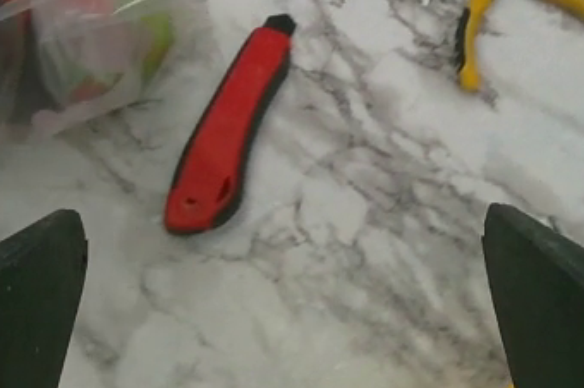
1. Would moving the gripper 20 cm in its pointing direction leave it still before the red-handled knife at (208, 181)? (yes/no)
No
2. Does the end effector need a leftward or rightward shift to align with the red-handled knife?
left
